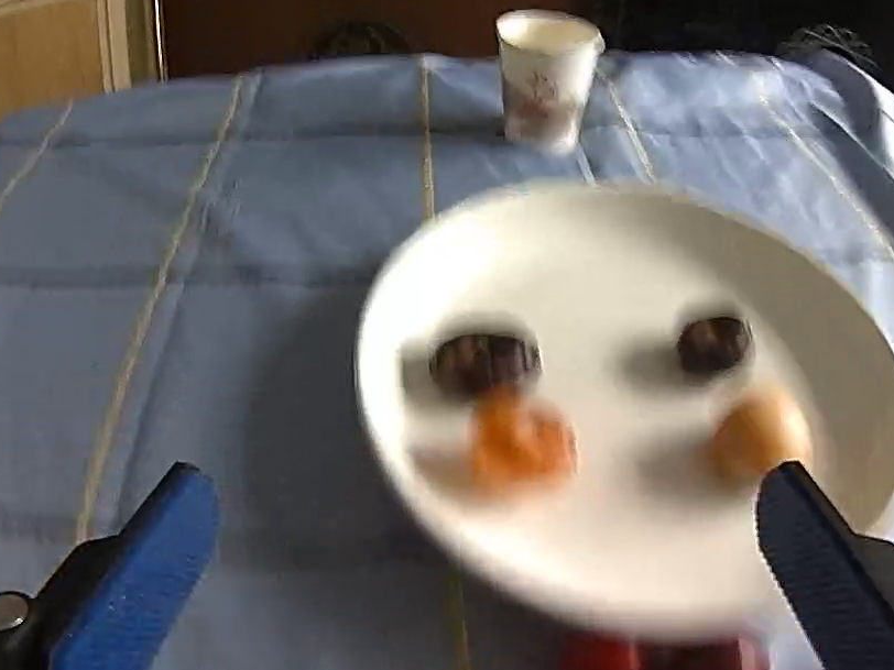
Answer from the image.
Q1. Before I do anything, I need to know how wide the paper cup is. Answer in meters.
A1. 0.063

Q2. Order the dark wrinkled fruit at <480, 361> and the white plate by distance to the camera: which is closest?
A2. white plate

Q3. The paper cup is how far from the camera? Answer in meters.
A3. 0.422

